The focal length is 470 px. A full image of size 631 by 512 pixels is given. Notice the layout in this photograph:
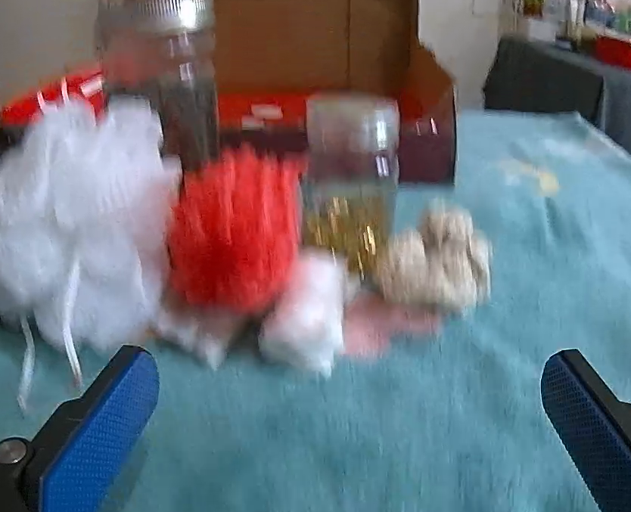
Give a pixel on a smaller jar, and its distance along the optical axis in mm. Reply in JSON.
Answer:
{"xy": [352, 184], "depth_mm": 197}

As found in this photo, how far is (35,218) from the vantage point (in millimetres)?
139

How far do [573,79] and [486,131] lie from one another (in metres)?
0.522

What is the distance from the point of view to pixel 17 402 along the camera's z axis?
143mm

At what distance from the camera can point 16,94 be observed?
145.1cm

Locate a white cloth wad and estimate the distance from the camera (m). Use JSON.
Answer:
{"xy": [306, 320], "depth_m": 0.163}

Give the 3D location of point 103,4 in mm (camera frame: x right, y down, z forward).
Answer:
(-690, -775, 1217)

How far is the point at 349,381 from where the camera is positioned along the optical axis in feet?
0.529

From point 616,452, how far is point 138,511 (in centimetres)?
12.1

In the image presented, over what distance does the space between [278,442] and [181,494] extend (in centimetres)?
3.5

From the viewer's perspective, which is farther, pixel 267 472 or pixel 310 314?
pixel 310 314

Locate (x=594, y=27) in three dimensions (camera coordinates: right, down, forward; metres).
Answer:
(0.732, -0.594, 0.964)

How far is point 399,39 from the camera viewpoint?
0.483m

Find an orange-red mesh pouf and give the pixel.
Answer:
[234, 237]

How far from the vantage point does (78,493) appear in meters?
0.069

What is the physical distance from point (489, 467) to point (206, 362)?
10.6cm

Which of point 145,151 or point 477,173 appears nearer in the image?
point 145,151

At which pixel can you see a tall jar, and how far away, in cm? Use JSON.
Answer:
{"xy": [163, 78], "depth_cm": 18.3}

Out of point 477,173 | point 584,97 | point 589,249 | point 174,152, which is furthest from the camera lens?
point 584,97

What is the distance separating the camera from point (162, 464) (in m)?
0.129

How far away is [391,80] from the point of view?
50.7cm
